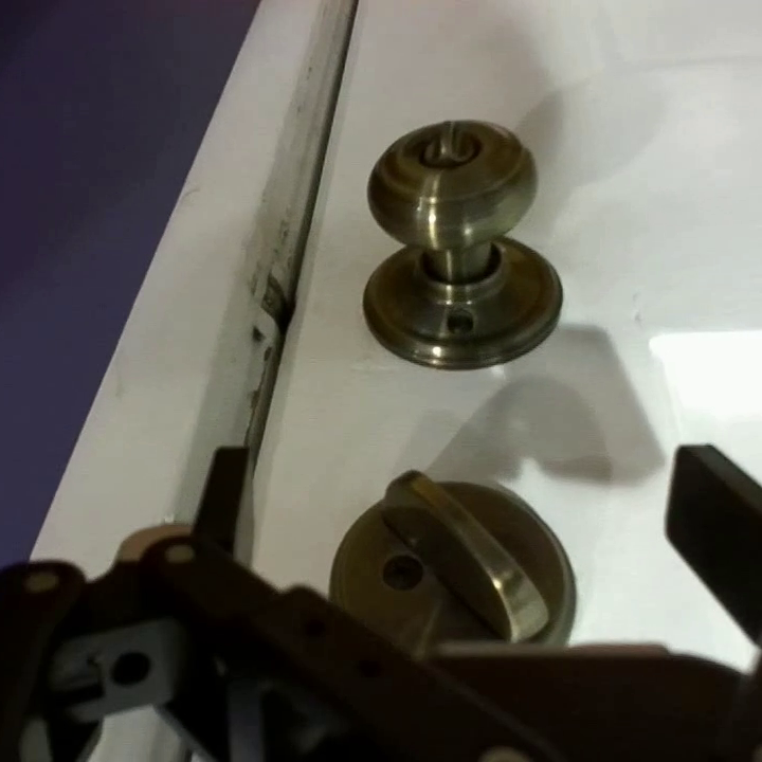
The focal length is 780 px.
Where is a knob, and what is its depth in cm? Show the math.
Location: (454, 202)
Endpoints: (425, 127), (477, 366)
Span in the image = √((477 − 425)² + (366 − 127)²) = 245 px
Real span ≈ 7.7 cm
Depth = focal length × real span / span in the image = 780 × 7.7 / 245 = 24.5 cm
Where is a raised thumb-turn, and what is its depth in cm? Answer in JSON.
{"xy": [467, 556], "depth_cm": 18.1}
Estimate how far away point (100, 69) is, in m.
0.459
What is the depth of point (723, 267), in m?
0.270
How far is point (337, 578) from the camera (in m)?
0.201
